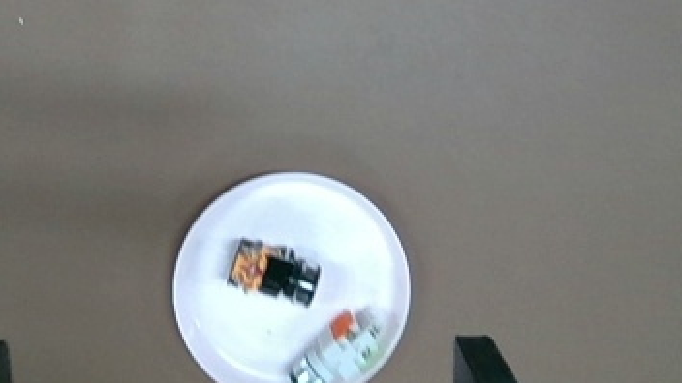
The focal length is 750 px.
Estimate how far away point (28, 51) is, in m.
0.59
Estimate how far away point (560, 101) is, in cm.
60.5
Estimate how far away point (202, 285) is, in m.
0.59
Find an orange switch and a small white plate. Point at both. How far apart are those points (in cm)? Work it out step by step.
Orange switch: at (274, 275), depth: about 56.9 cm
Small white plate: at (324, 217), depth: about 59.5 cm
Gap in the image plane: about 5.6 cm
Depth gap = 59.5 - 56.9 = 2.6 cm
Straight-line distance = sqrt(gap in the image plane^2 + depth gap^2) = sqrt(5.6^2 + 2.6^2) = 6.2 cm
